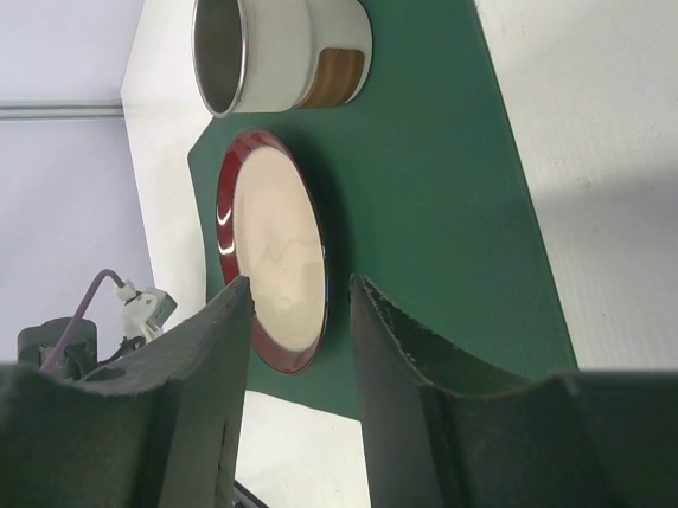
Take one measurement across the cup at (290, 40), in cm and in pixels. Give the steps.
Physical size ≈ 10.7 cm
Opposite edges: (192, 40), (371, 40)
Size in pixels = 371 - 192 = 179 px
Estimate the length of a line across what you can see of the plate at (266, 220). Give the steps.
Physical size ≈ 19.5 cm
Opposite edges: (251, 129), (292, 373)
Size in pixels = √((292 - 251)² + (373 - 129)²) = 247 px
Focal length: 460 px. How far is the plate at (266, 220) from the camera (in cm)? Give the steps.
Distance from the camera = focal length · physical size / size in pixels = 460 · 19.5 / 247 = 36.3 cm
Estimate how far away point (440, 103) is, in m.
0.228
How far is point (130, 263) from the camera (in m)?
0.967
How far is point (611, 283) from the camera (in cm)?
17.0
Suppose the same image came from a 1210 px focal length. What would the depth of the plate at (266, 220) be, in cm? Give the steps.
Distance from the camera = focal length · physical size / size in pixels = 1210 · 19.5 / 247 = 95.5 cm
